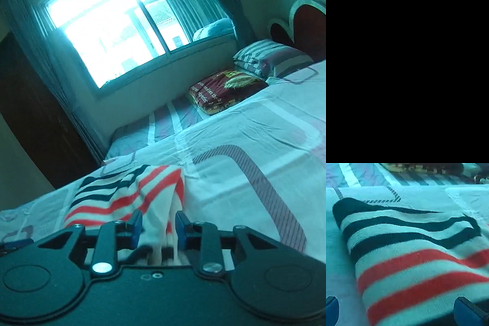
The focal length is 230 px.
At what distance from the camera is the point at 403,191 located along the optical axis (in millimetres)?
430

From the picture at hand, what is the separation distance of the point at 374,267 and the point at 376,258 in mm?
11

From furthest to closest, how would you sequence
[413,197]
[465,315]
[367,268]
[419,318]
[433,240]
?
[413,197] → [433,240] → [367,268] → [419,318] → [465,315]

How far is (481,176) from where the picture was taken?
138.9 centimetres

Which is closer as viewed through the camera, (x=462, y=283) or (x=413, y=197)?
(x=462, y=283)

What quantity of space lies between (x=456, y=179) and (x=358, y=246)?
47.44 inches

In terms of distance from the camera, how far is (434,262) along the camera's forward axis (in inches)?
8.63

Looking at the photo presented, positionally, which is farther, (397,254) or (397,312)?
(397,254)

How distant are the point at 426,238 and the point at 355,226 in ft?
0.261

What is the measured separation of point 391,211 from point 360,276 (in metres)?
0.107

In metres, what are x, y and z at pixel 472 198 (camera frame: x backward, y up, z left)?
(-0.476, 0.098, -0.140)

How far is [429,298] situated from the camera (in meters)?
0.190

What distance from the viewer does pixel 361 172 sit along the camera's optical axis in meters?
1.141

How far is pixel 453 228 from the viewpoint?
29.2cm

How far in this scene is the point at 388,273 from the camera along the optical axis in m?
0.207

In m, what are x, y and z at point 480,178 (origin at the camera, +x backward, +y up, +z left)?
(-1.387, 0.421, -0.466)

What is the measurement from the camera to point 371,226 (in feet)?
0.829

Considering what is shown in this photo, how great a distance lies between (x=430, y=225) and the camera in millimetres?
290

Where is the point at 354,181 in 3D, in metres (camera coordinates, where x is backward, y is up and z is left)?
(-1.044, 0.295, 0.246)

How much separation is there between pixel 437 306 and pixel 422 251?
65mm

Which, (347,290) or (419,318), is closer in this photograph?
(419,318)

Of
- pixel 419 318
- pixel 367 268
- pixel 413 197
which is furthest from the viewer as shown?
pixel 413 197
